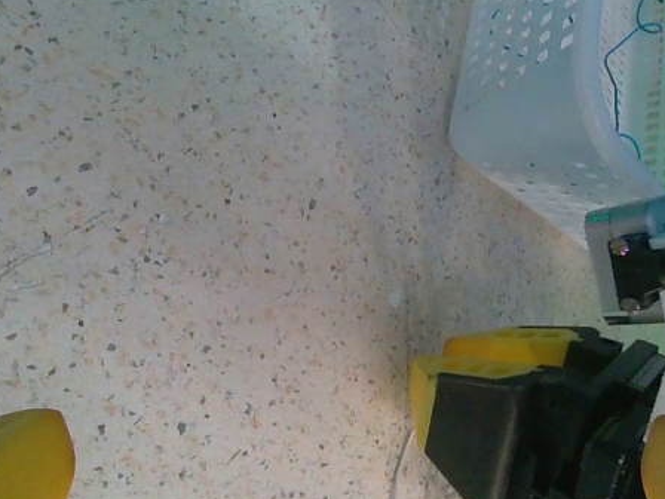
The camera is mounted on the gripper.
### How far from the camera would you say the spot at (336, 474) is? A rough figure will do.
Roughly 25 cm.

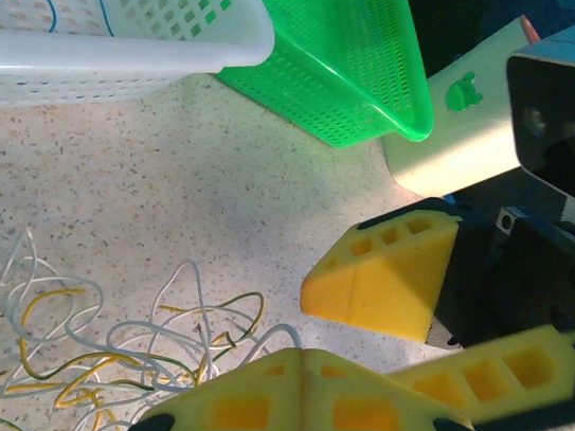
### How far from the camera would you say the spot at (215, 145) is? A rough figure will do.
Roughly 34 cm.

